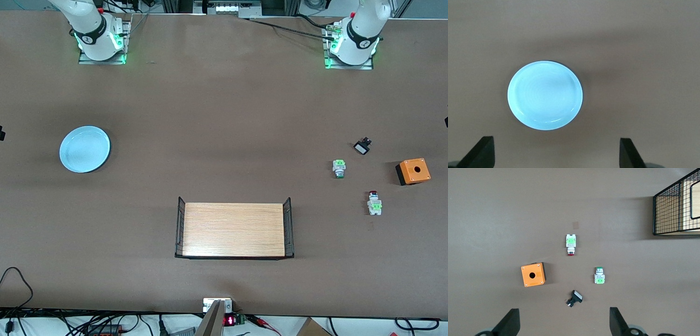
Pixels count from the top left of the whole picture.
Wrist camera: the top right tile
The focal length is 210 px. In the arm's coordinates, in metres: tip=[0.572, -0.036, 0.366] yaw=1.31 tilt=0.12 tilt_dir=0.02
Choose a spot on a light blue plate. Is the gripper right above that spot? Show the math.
Light blue plate: pixel (544, 95)
Going straight down, the gripper lands at: (561, 55)
Error right in the picture ~ -0.046 m
Error up in the picture ~ -0.101 m
Picture right, in the arm's axes = (cos(yaw), sin(yaw)) = (cos(1.31), sin(1.31)) = (0.258, 0.966)
Picture up, in the arm's axes = (-sin(yaw), cos(yaw)) = (-0.966, 0.258)
Move = error right * picture right + error up * picture up = -0.046 * (0.258, 0.966) + (-0.101) * (-0.966, 0.258) = (0.086, -0.070) m
Goal = tip + move = (0.572, -0.036) + (0.086, -0.070) = (0.658, -0.106) m
Distance to move = sqrt(0.086**2 + (-0.070)**2) = 0.111 m
Lined up (within 0.02 m)? 0.111 >= 0.02, so no
